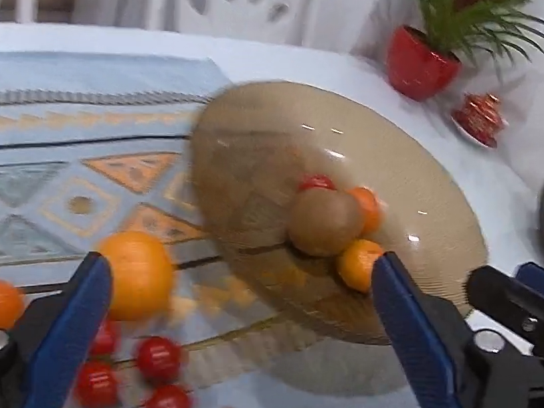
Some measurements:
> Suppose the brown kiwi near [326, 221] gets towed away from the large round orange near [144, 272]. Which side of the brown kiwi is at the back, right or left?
Left.
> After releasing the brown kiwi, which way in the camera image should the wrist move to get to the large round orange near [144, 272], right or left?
Left.
